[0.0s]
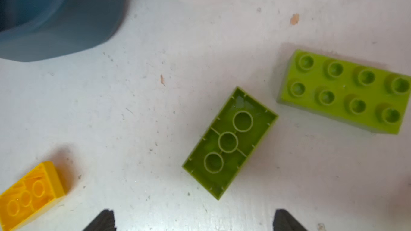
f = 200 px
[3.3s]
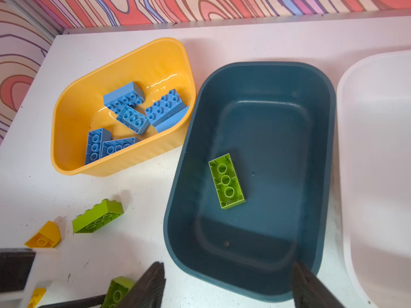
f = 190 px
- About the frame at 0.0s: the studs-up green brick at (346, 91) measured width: 3.3 cm
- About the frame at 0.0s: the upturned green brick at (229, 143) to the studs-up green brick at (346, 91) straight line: 7.6 cm
